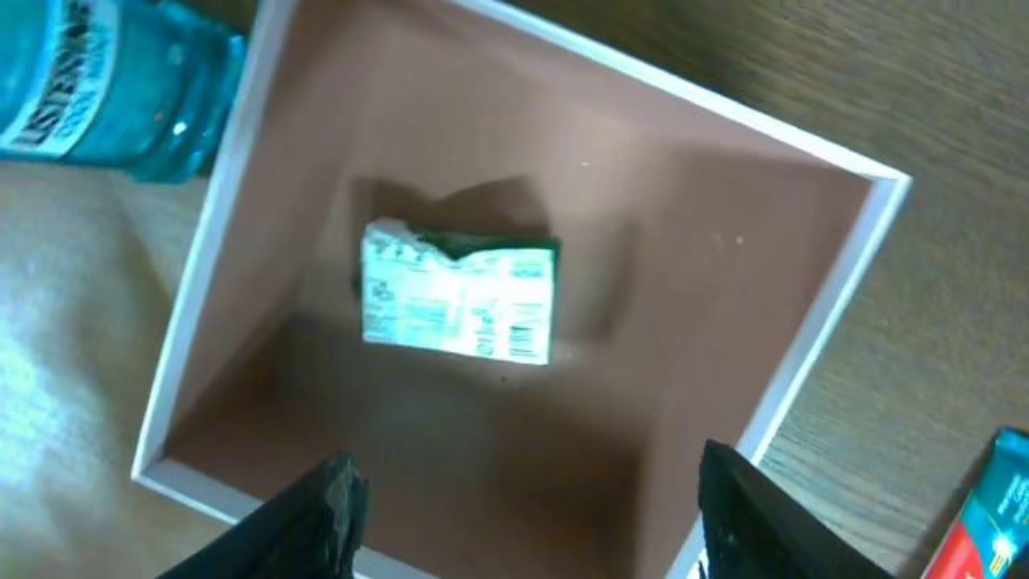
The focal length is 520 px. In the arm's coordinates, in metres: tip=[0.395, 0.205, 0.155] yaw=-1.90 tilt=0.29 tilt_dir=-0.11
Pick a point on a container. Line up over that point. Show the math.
Container: pixel (441, 114)
Where the gripper would land: (531, 327)
Offset right in the picture ≈ -0.044 m
Offset up in the picture ≈ 0.094 m
Picture right, in the arm's axes = (cos(yaw), sin(yaw)) = (cos(-1.90), sin(-1.90)) = (-0.323, -0.946)
Picture up, in the arm's axes = (-sin(yaw), cos(yaw)) = (0.946, -0.323)
Move = offset right * picture right + offset up * picture up = -0.044 * (-0.323, -0.946) + 0.094 * (0.946, -0.323) = (0.103, 0.011) m
Target = tip + move = (0.395, 0.205) + (0.103, 0.011) = (0.498, 0.216) m
Distance to move = sqrt(0.103^2 + 0.011^2) = 0.104 m
Lined up to begin with (within 0.02 m)? 0.104 >= 0.02, so no
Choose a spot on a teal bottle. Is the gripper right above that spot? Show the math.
Teal bottle: pixel (119, 66)
Where the gripper would land: (531, 327)
Offset right in the picture ≈ -0.144 m
Offset up in the picture ≈ 0.099 m
Picture right, in the arm's axes = (cos(yaw), sin(yaw)) = (cos(-1.90), sin(-1.90)) = (-0.323, -0.946)
Picture up, in the arm's axes = (-sin(yaw), cos(yaw)) = (0.946, -0.323)
Move = offset right * picture right + offset up * picture up = -0.144 * (-0.323, -0.946) + 0.099 * (0.946, -0.323) = (0.140, 0.104) m
Target = tip + move = (0.395, 0.205) + (0.140, 0.104) = (0.535, 0.309) m
Distance to move = sqrt(0.140^2 + 0.104^2) = 0.174 m
Lined up (within 0.02 m)? 0.174 >= 0.02, so no
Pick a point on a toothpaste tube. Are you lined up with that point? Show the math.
Toothpaste tube: pixel (988, 536)
Where the gripper would land: (531, 327)
Offset right in the picture ≈ 0.215 m
Offset up in the picture ≈ -0.100 m
Picture right, in the arm's axes = (cos(yaw), sin(yaw)) = (cos(-1.90), sin(-1.90)) = (-0.323, -0.946)
Picture up, in the arm's axes = (-sin(yaw), cos(yaw)) = (0.946, -0.323)
Move = offset right * picture right + offset up * picture up = 0.215 * (-0.323, -0.946) + (-0.100) * (0.946, -0.323) = (-0.164, -0.171) m
Target = tip + move = (0.395, 0.205) + (-0.164, -0.171) = (0.231, 0.034) m
Distance to move = sqrt((-0.164)^2 + (-0.171)^2) = 0.237 m
Lined up (within 0.02 m)? 0.237 >= 0.02, so no
